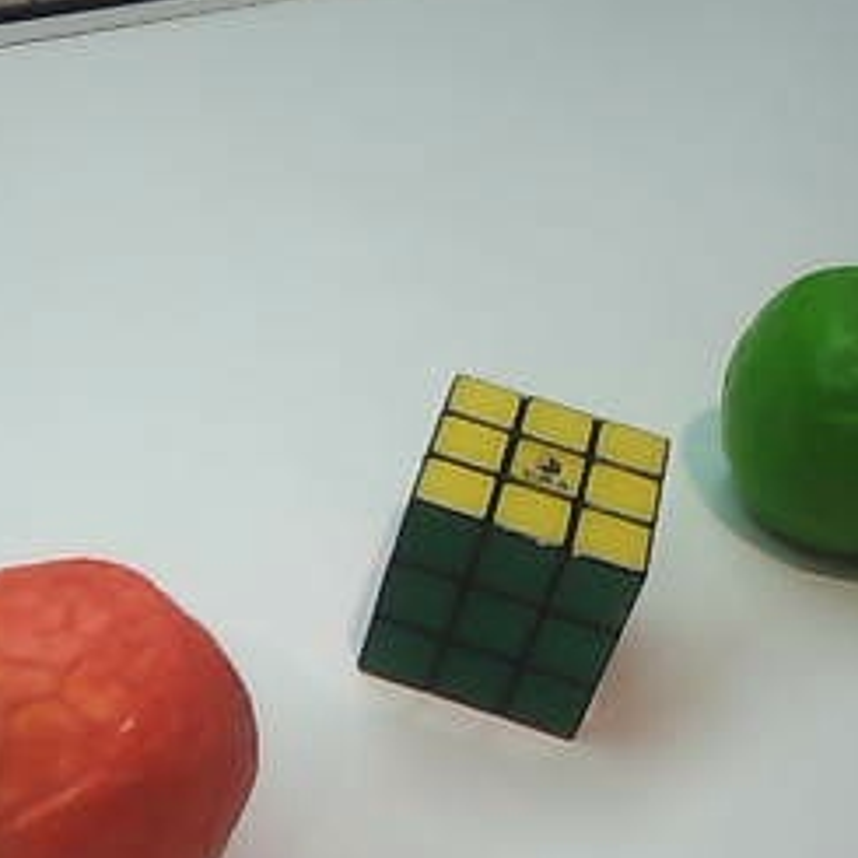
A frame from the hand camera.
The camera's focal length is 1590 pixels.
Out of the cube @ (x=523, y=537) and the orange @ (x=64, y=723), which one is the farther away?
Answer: I think the cube.
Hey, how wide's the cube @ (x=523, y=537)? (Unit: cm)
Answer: 5.6 cm wide.
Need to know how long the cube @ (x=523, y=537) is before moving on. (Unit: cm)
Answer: I'd say 7.9 cm.
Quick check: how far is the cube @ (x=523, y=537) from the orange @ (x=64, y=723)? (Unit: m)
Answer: The distance is about 0.126 m.
